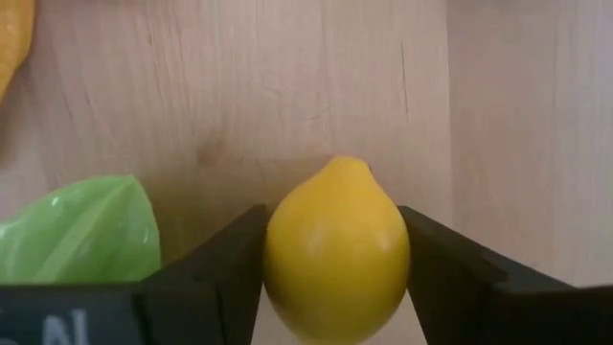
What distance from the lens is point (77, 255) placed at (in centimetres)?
7.0

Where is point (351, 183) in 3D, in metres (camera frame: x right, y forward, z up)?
(0.013, 0.087, -0.004)

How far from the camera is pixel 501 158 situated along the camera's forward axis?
0.12 m

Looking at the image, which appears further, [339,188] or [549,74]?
[549,74]

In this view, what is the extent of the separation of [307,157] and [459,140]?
0.06 metres

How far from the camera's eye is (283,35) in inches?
4.11

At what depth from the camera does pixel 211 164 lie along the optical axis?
103 mm

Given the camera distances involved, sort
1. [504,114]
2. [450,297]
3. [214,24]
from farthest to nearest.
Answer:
[504,114] > [214,24] > [450,297]

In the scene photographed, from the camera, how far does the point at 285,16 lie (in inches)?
4.10

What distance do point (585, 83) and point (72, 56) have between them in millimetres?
189

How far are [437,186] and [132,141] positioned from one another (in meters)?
0.11

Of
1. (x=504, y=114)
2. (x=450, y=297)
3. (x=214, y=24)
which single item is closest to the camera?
(x=450, y=297)

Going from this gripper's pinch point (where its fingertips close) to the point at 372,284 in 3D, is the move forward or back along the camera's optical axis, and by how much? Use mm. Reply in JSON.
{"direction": "back", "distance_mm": 29}

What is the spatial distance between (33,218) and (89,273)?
0.02 meters

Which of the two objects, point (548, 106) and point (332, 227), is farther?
point (548, 106)

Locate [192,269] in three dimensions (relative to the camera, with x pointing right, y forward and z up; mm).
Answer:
(-22, 61, -20)

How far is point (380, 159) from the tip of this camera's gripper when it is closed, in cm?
2.8

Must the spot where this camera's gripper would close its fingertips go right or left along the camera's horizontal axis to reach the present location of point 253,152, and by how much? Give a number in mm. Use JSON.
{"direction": "left", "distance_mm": 28}

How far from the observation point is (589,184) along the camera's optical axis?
0.13m

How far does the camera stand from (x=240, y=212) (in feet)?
0.35

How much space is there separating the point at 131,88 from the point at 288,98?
1.97 inches

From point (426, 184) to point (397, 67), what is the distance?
0.04 m

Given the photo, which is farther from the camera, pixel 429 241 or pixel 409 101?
pixel 409 101

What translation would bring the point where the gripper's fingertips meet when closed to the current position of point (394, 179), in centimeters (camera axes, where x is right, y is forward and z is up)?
(2.2, 0.6, 1.5)

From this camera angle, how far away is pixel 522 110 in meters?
0.12

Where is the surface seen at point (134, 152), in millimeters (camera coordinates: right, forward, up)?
(-55, 99, 5)

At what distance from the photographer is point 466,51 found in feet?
0.38
